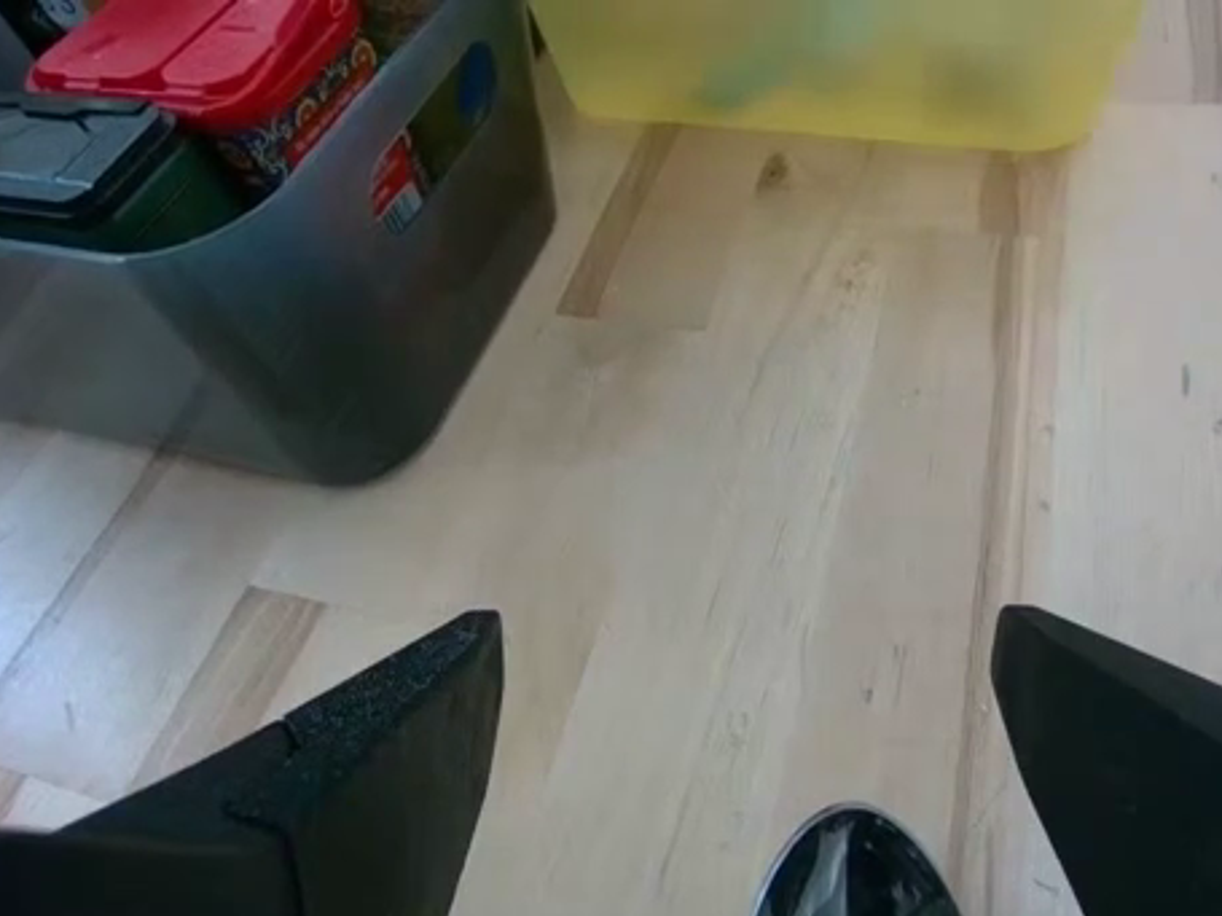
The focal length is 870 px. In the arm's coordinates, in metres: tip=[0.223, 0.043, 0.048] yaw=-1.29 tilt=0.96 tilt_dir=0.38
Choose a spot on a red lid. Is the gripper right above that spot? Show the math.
Red lid: at (218, 57)
Where the gripper would land: (777, 789)
Gap right in the image ≈ -0.098 m
Gap up in the image ≈ 0.125 m
Image right, in the arm's axes = (cos(yaw), sin(yaw)) = (cos(-1.29), sin(-1.29)) = (0.277, -0.961)
Image up, in the arm's axes = (-sin(yaw), cos(yaw)) = (0.961, 0.277)
Move = gap right × image right + gap up × image up = -0.098 × (0.277, -0.961) + 0.125 × (0.961, 0.277) = (0.093, 0.129) m
New position = tip + move = (0.223, 0.043) + (0.093, 0.129) = (0.316, 0.172) m
Distance to move = √(0.093² + 0.129²) = 0.159 m
Lined up (within 0.02 m)? 0.159 ≥ 0.02, so no
